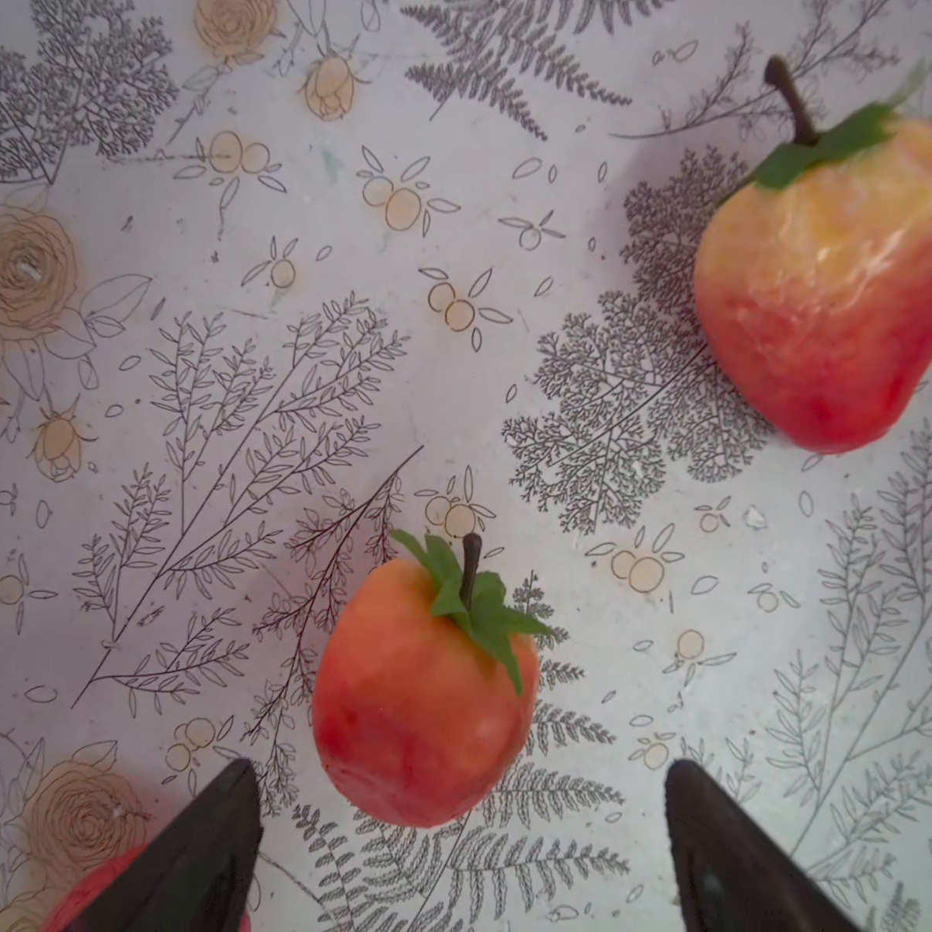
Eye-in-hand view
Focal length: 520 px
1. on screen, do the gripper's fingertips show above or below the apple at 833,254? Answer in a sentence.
The gripper's fingertips appear below the apple at 833,254 in the 2D image.
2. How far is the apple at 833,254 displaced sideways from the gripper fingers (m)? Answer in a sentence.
The side-to-side move that centers the gripper on the apple at 833,254 is 0.084 meters right.
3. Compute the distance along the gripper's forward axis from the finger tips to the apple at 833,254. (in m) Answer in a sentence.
Measured along the approach axis, the fingertips are short of the apple at 833,254 by 0.065 meters.
